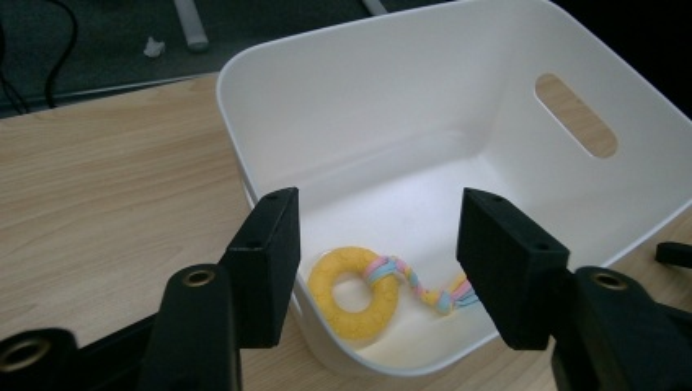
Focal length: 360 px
[request] Is it pixel (x=26, y=80) or pixel (x=123, y=207) that's farther from the camera?
[reply] pixel (x=26, y=80)
[request] Is it pixel (x=603, y=147) or pixel (x=671, y=140) that's farther from the camera?
[reply] pixel (x=603, y=147)
[request] Is it pixel (x=95, y=21) or pixel (x=443, y=98) that's farther from the camera?
[reply] pixel (x=95, y=21)
[request] At what distance from the camera does pixel (x=350, y=62) appear?
[reply] about 9.4 inches
[request] Estimate, in the real 3D scene, the distance from pixel (x=443, y=98) to pixel (x=123, y=207).
[reply] about 11.6 inches
[request] If you stretched a string from pixel (x=26, y=80) straight to pixel (x=671, y=140), how long would it be?
[reply] about 58.9 inches
